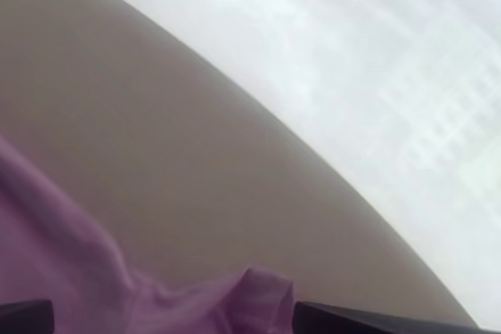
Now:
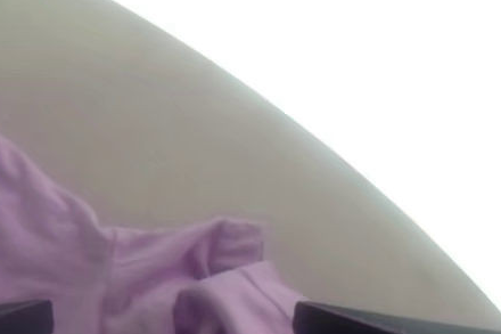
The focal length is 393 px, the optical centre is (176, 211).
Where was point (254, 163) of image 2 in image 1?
[284, 209]
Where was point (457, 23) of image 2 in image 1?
[497, 76]
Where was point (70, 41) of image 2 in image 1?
[102, 58]
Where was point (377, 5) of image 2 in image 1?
[419, 51]
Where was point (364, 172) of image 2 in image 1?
[393, 226]
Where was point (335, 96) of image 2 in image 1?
[369, 142]
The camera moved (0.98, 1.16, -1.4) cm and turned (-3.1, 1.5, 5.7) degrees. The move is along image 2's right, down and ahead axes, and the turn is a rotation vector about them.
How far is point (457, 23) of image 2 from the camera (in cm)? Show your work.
Match in image 1: (497, 76)
Lens distortion: too large to triangulate
Estimated depth: about 26.1 cm
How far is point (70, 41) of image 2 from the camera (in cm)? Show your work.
Match in image 1: (102, 58)
Lens distortion: too large to triangulate
Estimated depth: about 28.8 cm
